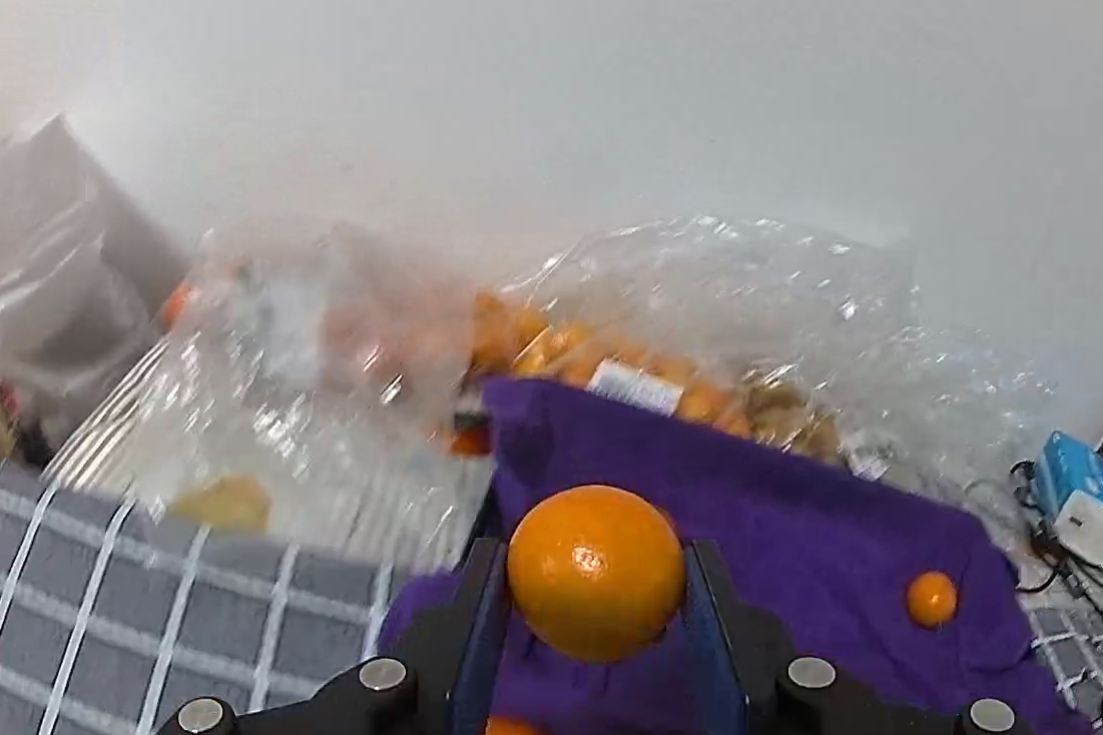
Q: Not the length, the width: how wide is the orange seen at <595, 561>?
Options: 0.032 m | 0.069 m
A: 0.032 m
Q: Of the grey grid cloth seen at <111, 588> and the orange seen at <595, 561>, which one is farther from the camera?
Options: the grey grid cloth | the orange
A: the grey grid cloth
